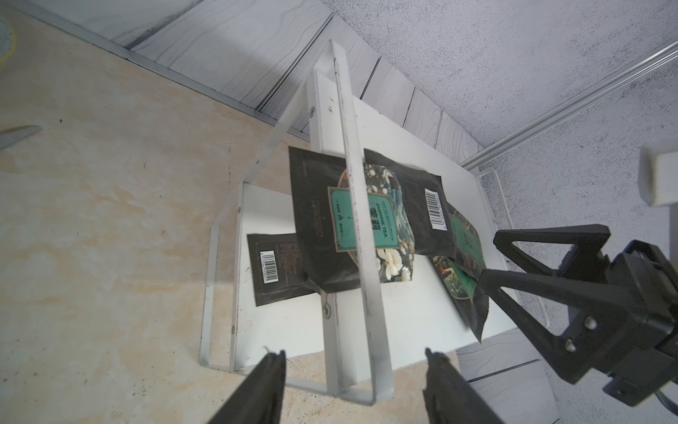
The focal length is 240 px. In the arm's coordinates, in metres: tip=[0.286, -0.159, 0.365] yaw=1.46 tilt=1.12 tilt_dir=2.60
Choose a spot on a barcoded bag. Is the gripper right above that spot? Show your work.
Barcoded bag: pixel (424, 200)
Where the gripper would land: (185, 360)
Error right in the picture: about 0.086 m
Error up in the picture: about 0.108 m
Picture right, in the arm's axes = (cos(yaw), sin(yaw)) = (cos(1.46), sin(1.46)) = (0.111, 0.994)
Picture up, in the arm's axes = (-sin(yaw), cos(yaw)) = (-0.994, 0.111)
Move = error right * picture right + error up * picture up = 0.086 * (0.111, 0.994) + 0.108 * (-0.994, 0.111) = (-0.098, 0.097) m
New position = tip + move = (0.286, -0.159) + (-0.098, 0.097) = (0.188, -0.062) m
Distance to move = sqrt((-0.098)^2 + 0.097^2) = 0.138 m
Lined up (within 0.02 m)? 0.138 >= 0.02, so no
